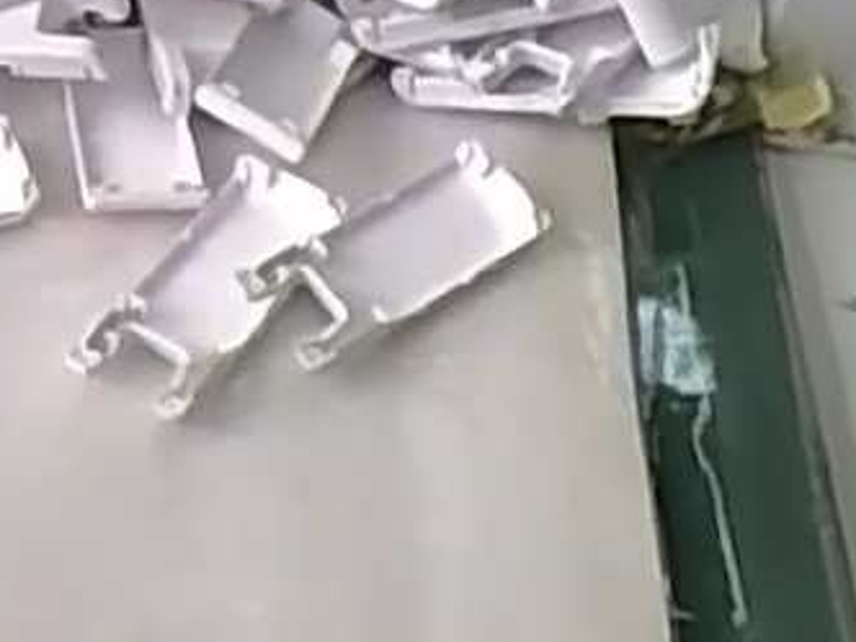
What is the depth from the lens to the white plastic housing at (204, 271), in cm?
52.7
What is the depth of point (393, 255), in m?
0.531
